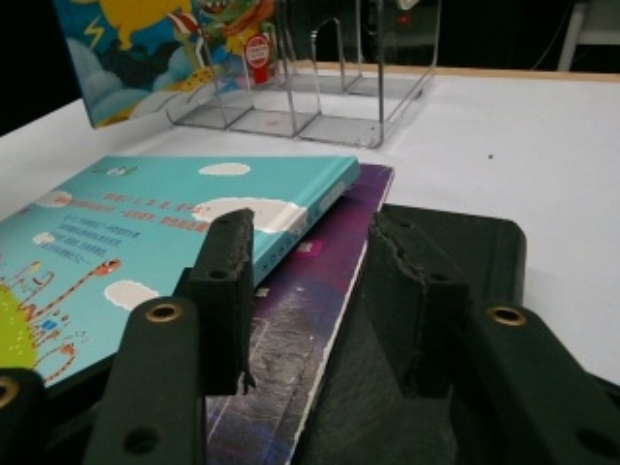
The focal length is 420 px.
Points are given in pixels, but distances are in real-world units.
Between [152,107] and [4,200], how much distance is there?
0.16 m

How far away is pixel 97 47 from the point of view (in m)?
0.35

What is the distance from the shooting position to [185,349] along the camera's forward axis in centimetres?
6.0

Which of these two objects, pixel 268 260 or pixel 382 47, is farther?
pixel 382 47

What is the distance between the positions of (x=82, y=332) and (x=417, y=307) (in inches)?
5.70

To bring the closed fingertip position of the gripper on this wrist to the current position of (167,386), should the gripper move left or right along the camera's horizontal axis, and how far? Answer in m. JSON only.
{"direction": "left", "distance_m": 0.018}

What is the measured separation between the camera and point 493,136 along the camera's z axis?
338 mm

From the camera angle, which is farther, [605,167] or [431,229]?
[605,167]

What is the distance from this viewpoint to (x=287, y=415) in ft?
0.43

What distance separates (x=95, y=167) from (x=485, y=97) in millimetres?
351

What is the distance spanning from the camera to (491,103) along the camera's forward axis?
0.38 metres

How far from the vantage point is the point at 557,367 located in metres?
0.06

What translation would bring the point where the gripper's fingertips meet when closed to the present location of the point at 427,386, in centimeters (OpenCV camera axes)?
(2.2, 2.2, -3.3)

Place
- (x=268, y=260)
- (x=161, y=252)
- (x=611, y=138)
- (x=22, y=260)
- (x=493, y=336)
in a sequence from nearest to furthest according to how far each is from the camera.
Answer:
(x=493, y=336)
(x=268, y=260)
(x=161, y=252)
(x=22, y=260)
(x=611, y=138)

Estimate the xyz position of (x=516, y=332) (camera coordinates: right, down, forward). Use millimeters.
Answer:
(32, 15, 67)

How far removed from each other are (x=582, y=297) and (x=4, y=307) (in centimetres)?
28.1

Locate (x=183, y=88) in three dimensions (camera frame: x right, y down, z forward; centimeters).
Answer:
(-12.9, -14.6, 41.6)

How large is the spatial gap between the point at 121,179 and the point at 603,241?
1.000ft

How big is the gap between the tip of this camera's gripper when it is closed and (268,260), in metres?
0.06

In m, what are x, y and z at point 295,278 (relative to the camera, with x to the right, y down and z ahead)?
(-0.007, 0.019, 0.178)

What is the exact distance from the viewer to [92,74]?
35.0 centimetres

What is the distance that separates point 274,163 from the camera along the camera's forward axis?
0.758ft

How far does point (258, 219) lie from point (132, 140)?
0.30 m

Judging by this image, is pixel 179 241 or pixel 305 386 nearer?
pixel 305 386

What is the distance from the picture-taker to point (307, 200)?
0.614ft

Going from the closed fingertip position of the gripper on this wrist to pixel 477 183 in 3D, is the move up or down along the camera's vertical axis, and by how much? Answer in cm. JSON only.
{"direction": "up", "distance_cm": 4.0}

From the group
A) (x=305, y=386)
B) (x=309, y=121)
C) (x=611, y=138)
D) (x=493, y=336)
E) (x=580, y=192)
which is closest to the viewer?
(x=493, y=336)
